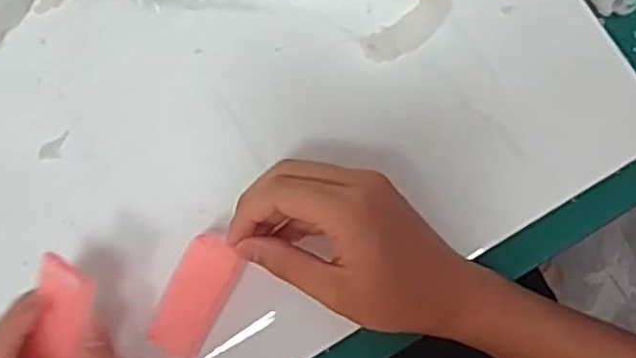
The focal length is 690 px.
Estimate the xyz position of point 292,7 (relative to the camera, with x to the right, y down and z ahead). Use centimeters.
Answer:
(-1.6, -10.5, 42.7)

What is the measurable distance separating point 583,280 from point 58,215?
34.65 inches

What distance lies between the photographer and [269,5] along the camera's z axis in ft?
1.405

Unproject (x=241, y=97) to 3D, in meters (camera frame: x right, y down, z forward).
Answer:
(-0.047, -0.050, 0.428)

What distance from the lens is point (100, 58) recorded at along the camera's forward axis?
440 mm

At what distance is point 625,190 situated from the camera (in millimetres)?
401

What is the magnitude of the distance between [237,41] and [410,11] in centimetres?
10.7

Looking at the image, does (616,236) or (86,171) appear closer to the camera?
(86,171)

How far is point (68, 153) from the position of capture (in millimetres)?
435

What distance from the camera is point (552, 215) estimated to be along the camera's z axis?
0.401m

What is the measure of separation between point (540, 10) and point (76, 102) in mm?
289

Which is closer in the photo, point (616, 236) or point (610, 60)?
point (610, 60)

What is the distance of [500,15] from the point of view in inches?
16.38

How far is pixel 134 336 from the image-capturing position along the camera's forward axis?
41.7cm

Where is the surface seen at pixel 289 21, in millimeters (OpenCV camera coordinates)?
(-18, -96, 426)

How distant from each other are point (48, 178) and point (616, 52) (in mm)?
350

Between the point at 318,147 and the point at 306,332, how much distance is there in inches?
4.67

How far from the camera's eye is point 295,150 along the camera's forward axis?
0.422 m

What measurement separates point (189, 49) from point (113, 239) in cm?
12.7

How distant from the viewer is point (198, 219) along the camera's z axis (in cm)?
42.4
